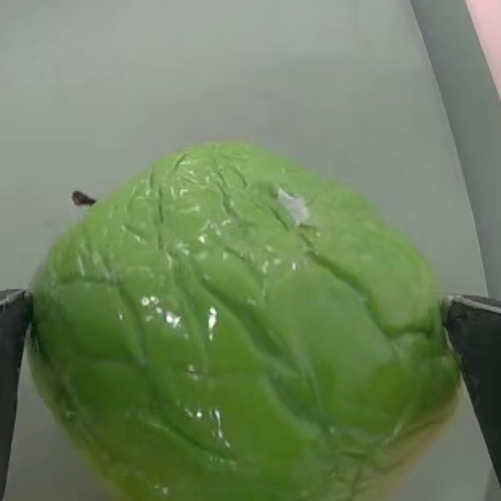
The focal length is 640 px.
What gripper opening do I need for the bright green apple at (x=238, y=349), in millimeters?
I'd estimate 57 millimeters.
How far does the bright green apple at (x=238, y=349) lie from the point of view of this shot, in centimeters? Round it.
Maybe 8 centimeters.
